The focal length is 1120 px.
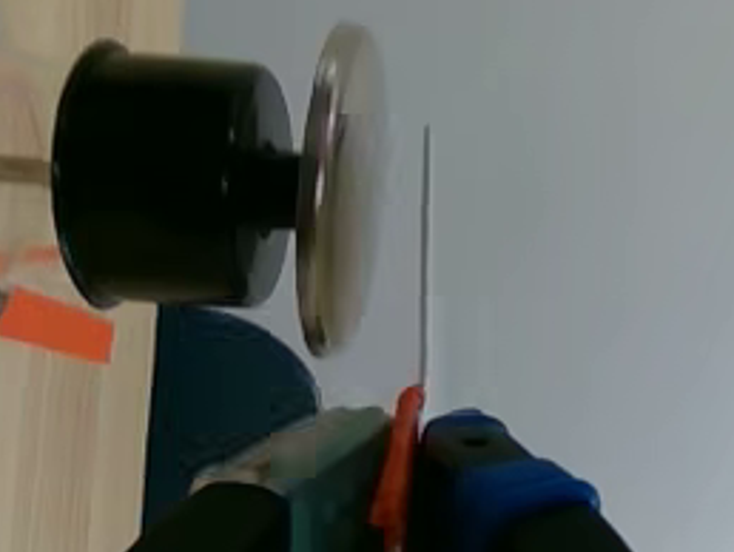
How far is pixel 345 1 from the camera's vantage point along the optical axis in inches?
43.31

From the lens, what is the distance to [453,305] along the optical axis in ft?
4.417

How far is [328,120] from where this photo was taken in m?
0.150

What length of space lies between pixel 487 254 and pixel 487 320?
106 mm

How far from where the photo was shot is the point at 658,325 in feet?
4.326

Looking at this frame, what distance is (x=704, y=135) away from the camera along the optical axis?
44.34 inches

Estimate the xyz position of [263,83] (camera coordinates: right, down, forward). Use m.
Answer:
(-0.014, -0.027, 0.168)

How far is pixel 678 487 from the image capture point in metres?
1.536

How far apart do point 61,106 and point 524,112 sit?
101.1 cm

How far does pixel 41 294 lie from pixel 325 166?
312 millimetres

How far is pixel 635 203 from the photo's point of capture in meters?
1.200

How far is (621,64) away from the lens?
109.0 cm

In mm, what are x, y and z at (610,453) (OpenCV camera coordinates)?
(336, 245, 1505)

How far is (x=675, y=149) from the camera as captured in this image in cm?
114.2

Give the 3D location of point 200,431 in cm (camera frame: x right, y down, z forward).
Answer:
(-8.8, 8.4, 60.8)
